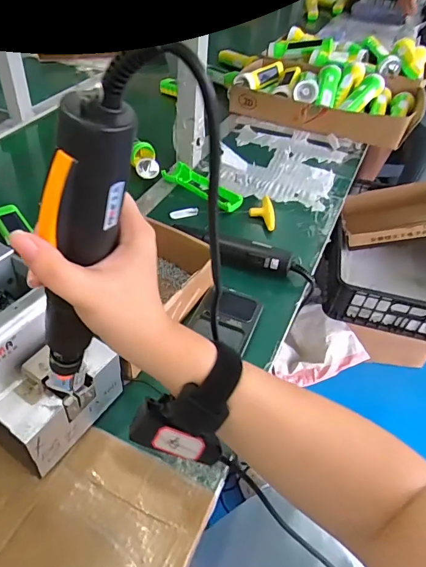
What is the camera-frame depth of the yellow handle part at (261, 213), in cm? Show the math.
Edge pixels: (267, 196), (267, 231)
Real span across the line of sight ≈ 6.1 cm
Span in the image = 231 - 196 = 35 px
Focal length ≈ 420 px
Depth = focal length × real span / span in the image = 420 × 6.1 / 35 = 73.2 cm
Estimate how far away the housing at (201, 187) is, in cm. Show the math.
Edge pixels: (163, 170), (236, 210)
Real span across the line of sight ≈ 15.5 cm
Span in the image = √((236 - 163)² + (210 - 170)²) = 83 px
Depth = focal length × real span / span in the image = 420 × 15.5 / 83 = 78.4 cm
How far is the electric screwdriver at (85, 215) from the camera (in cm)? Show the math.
Edge pixels: (101, 90), (53, 374)
Real span across the line of sight ≈ 17.9 cm
Span in the image = √((101 - 53)² + (374 - 90)²) = 288 px
Depth = focal length × real span / span in the image = 420 × 17.9 / 288 = 26.1 cm
